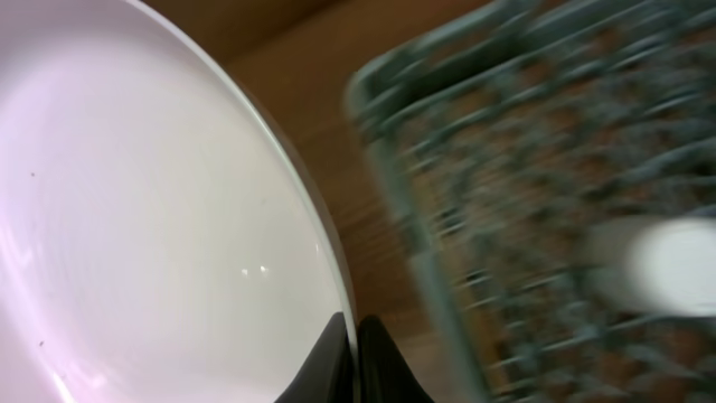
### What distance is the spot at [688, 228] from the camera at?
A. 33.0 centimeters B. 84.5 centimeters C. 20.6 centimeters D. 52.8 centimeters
C

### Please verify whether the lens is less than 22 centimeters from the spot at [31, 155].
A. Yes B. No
A

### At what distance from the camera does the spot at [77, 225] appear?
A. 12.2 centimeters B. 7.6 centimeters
A

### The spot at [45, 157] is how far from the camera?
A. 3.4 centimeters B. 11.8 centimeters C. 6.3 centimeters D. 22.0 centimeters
B

